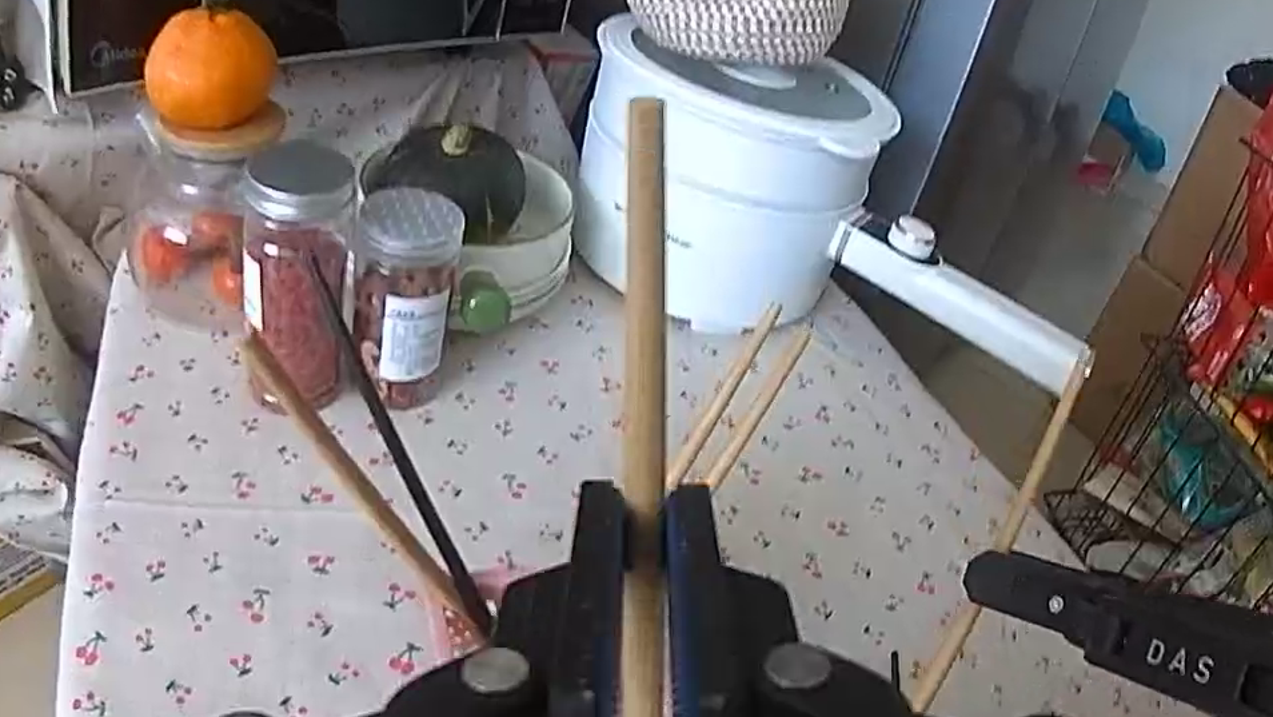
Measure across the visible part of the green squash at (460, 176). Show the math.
True size ≈ 9.4 cm
Opposite edges: (399, 143), (522, 210)
Apparent size = √((522 - 399)² + (210 - 143)²) = 140 px
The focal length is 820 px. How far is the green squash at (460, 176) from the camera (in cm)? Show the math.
Depth = focal length · true size / apparent size = 820 · 9.4 / 140 = 55.1 cm
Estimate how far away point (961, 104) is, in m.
0.683
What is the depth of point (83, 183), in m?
0.492
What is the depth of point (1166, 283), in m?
1.051
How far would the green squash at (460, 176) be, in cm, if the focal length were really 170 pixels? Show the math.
Depth = focal length · true size / apparent size = 170 · 9.4 / 140 = 11.4 cm
